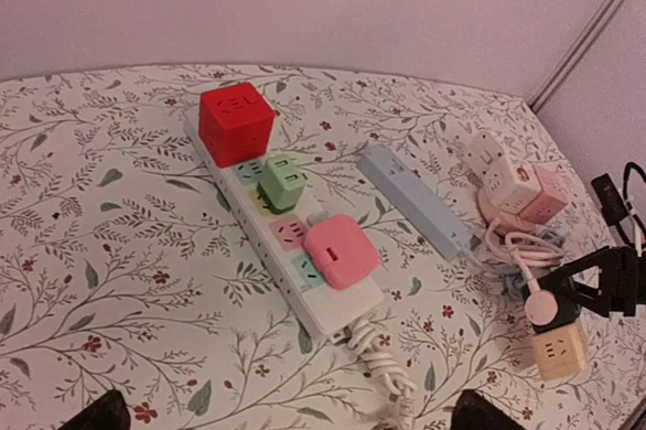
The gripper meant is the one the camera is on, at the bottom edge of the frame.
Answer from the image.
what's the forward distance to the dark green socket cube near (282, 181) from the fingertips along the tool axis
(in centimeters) Approx. 26.2 centimeters
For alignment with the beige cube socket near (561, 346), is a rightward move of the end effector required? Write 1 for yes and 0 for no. 1
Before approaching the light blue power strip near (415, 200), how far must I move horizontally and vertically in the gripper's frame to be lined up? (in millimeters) Right 153 millimeters, down 72 millimeters
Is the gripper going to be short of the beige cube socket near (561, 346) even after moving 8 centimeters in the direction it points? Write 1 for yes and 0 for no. 1
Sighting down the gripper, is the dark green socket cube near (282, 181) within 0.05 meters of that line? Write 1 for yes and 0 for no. 1
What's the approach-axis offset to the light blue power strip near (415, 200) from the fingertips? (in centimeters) Approx. 35.6 centimeters
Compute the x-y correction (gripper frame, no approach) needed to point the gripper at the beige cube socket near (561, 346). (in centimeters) Right 28.9 centimeters, down 16.2 centimeters
